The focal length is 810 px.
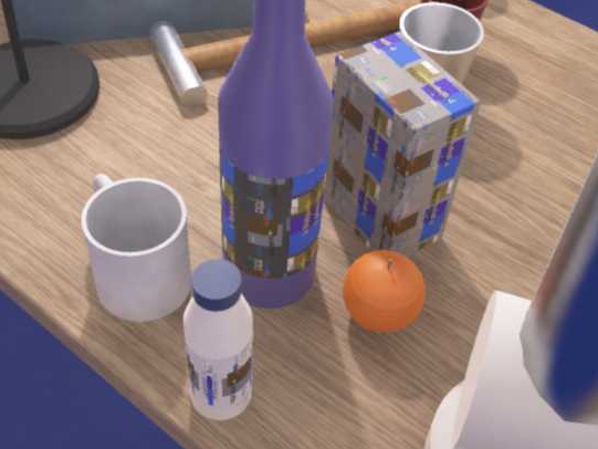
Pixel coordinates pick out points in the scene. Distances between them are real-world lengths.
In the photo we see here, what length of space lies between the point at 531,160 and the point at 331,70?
213mm

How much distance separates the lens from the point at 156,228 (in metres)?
0.660

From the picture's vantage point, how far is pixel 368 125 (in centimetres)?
61.1

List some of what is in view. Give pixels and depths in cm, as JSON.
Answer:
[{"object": "bottle", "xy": [274, 134], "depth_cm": 50.6}, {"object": "box", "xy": [396, 144], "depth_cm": 58.9}, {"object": "hammer", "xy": [226, 52], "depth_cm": 82.2}]

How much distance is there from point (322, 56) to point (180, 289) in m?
0.341

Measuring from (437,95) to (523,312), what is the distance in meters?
0.191

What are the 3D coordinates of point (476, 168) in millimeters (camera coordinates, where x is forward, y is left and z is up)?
(763, -168, 53)

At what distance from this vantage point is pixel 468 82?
84.5cm

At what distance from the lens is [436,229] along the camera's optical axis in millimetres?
686

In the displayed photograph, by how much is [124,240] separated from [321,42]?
32.8cm

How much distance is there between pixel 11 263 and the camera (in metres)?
0.665

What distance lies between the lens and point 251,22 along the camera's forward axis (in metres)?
0.882

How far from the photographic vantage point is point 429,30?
2.583 ft

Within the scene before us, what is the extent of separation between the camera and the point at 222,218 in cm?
60.5

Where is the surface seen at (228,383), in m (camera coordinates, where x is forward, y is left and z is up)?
(0.547, 0.047, -0.106)
